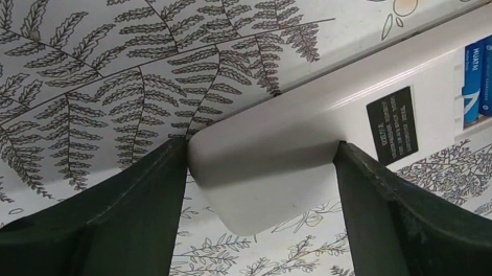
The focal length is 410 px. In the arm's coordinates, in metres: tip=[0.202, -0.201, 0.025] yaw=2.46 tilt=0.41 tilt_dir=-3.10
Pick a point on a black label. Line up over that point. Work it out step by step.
Black label: at (391, 113)
Where the gripper would land: (261, 150)
Error right in the picture ≈ 0.045 m
Error up in the picture ≈ 0.013 m
Picture right, in the arm's axes = (cos(yaw), sin(yaw)) = (cos(2.46), sin(2.46)) = (-0.777, 0.630)
Picture up, in the arm's axes = (-sin(yaw), cos(yaw)) = (-0.630, -0.777)
Move = error right × picture right + error up × picture up = 0.045 × (-0.777, 0.630) + 0.013 × (-0.630, -0.777) = (-0.043, 0.018) m
Goal = tip + move = (0.202, -0.201) + (-0.043, 0.018) = (0.159, -0.183) m
Length of the move = √((-0.043)² + 0.018²) = 0.047 m
Already lined up (within 0.02 m)? 0.047 ≥ 0.02, so no
